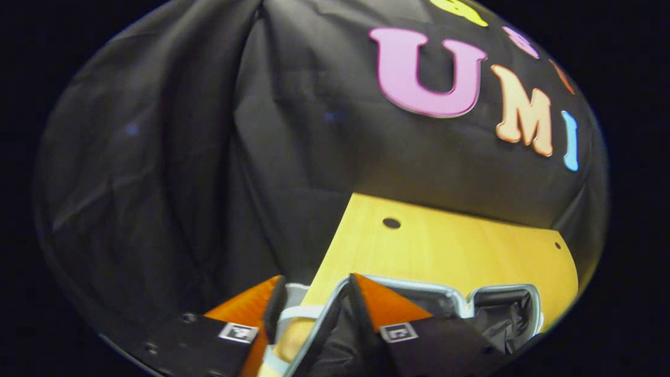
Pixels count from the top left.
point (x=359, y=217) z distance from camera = 0.531 metres
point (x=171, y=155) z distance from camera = 0.353 metres
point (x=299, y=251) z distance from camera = 0.787 metres
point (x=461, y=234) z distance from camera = 0.486 metres
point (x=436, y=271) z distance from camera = 0.360 metres
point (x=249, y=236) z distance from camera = 0.649 metres
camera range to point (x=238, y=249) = 0.614 metres
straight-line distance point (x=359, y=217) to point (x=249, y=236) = 0.415 metres
